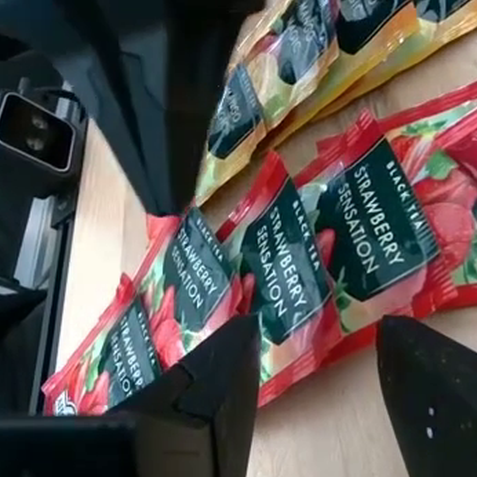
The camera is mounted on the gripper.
1. A tool is carried from the orange-yellow packet near x=452, y=26 straight over to the red strawberry packet near x=265, y=233. Does it head right or left in the picture?
1: right 2: left
2: left
2. Is the red tea packet near x=112, y=367 closer to the right or left edge of the photo?
1: right 2: left
2: left
3. For the red tea packet near x=112, y=367 to have a larger x coordinate than the red strawberry packet near x=265, y=233, which way must the x-axis increase across the image: left or right?
1: left 2: right
1: left
4. Treating the picture as a map oriented with north at the top, which is further south: the red strawberry packet near x=265, y=233 or the orange-yellow packet near x=452, y=26?
1: the orange-yellow packet 2: the red strawberry packet
2: the red strawberry packet
